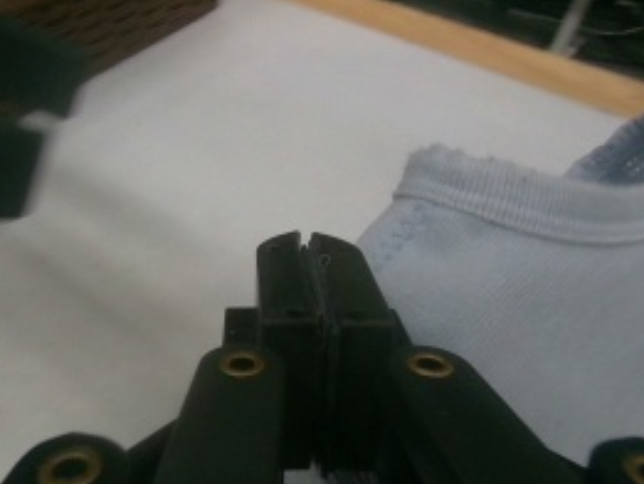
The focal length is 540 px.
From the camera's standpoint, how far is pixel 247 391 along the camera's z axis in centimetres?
6.5

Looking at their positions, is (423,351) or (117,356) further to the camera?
(117,356)

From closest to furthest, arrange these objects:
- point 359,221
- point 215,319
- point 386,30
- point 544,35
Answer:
point 215,319
point 359,221
point 386,30
point 544,35

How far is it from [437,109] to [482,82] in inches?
2.12

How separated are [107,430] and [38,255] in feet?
0.349

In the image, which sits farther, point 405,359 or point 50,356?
point 50,356

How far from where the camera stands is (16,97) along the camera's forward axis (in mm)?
159

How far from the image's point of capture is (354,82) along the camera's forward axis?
0.393 m

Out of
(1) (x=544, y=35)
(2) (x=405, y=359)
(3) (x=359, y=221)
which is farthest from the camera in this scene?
(1) (x=544, y=35)

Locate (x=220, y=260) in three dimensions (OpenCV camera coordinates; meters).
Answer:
(-0.053, 0.010, 0.274)

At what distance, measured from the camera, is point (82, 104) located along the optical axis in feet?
1.140

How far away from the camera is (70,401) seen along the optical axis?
21.4 cm

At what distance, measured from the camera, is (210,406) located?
6.2 centimetres

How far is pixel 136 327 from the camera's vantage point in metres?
0.242

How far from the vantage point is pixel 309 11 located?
1.519 ft

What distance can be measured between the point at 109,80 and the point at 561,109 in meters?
0.316

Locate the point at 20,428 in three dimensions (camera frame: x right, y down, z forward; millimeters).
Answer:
(-123, 77, 204)

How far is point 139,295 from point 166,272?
1.8cm

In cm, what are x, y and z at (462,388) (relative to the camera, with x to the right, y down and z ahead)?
(1.7, 1.8, 6.9)

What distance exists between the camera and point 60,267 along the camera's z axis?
10.19 inches

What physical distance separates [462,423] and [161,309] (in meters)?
0.209

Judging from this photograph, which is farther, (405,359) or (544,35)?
(544,35)

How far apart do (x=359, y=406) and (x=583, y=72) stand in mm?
469
